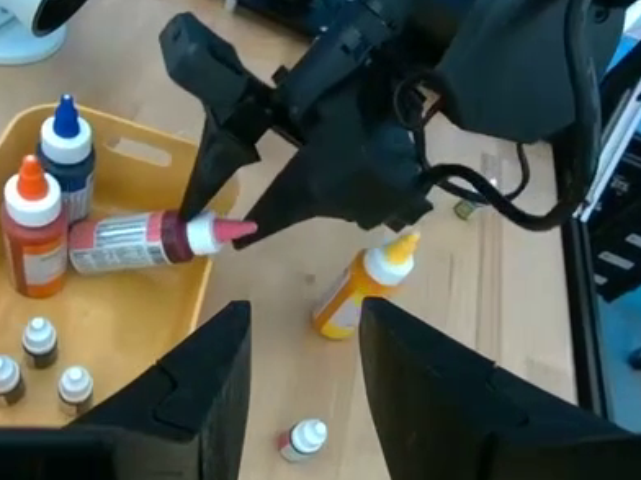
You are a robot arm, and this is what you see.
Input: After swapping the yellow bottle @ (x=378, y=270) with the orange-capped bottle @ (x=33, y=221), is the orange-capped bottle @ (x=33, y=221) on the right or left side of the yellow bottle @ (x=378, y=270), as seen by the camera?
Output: Right
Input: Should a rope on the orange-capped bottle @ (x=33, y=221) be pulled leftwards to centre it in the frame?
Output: No
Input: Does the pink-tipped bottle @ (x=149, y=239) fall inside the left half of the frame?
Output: Yes
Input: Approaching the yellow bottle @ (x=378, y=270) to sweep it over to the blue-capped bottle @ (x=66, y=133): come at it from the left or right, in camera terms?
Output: Right
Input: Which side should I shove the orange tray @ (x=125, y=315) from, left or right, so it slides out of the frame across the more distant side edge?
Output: Left
